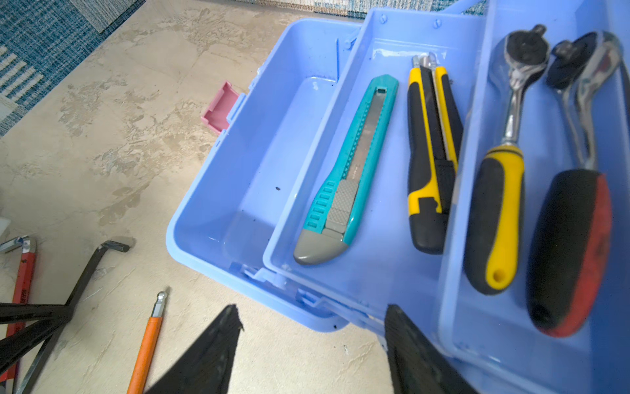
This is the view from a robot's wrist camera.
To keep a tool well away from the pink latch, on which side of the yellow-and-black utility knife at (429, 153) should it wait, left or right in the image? Right.
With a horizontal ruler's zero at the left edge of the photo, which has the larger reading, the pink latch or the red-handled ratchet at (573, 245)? The red-handled ratchet.
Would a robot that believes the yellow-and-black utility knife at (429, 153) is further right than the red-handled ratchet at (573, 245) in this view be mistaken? Yes.
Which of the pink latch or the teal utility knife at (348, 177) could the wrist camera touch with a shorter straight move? The teal utility knife.
